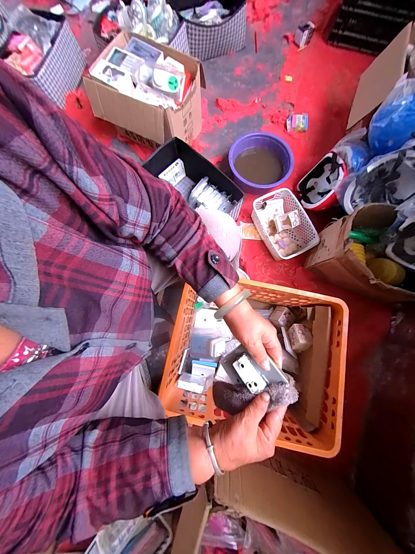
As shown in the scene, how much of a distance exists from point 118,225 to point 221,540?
80.7 cm

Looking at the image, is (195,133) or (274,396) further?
(195,133)

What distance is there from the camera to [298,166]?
937mm

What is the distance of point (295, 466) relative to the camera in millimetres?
615

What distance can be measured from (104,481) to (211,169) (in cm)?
92.5

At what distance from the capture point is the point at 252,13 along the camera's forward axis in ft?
3.912

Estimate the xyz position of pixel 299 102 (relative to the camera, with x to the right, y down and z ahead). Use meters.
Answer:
(0.523, -0.997, 1.040)

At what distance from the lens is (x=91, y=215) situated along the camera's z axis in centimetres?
18.6

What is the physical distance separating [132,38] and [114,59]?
0.123 meters

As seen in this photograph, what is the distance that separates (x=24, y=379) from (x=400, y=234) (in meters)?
0.917

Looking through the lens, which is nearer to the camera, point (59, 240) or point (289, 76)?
point (59, 240)

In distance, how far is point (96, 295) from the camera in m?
0.224

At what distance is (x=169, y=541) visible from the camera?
1.966ft

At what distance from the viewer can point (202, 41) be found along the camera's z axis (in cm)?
110.5

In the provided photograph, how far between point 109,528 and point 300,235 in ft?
4.289

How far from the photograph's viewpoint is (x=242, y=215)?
0.885 metres

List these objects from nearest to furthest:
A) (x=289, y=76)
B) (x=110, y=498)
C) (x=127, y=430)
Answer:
(x=110, y=498) → (x=127, y=430) → (x=289, y=76)

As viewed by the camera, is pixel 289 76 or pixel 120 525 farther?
pixel 289 76

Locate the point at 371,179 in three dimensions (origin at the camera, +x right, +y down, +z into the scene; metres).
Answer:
(0.590, -0.351, 0.655)

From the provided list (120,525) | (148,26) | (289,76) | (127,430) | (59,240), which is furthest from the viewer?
(289,76)

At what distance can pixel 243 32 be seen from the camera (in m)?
1.023

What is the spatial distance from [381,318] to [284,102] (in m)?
1.237

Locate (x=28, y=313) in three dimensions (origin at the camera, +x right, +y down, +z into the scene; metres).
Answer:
(-0.135, 0.028, 0.138)
